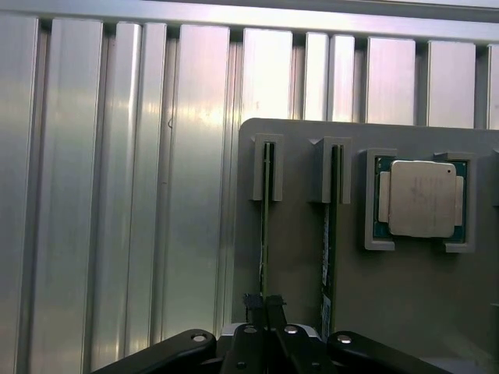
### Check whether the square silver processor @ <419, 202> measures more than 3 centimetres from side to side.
yes

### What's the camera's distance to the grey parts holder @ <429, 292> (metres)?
The grey parts holder @ <429, 292> lies at roughly 0.183 metres from the camera.

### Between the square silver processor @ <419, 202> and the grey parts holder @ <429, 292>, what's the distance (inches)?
The 3D distance between the square silver processor @ <419, 202> and the grey parts holder @ <429, 292> comes to 2.3 inches.

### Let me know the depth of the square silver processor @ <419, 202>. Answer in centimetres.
The square silver processor @ <419, 202> sits 17.1 centimetres from the camera.

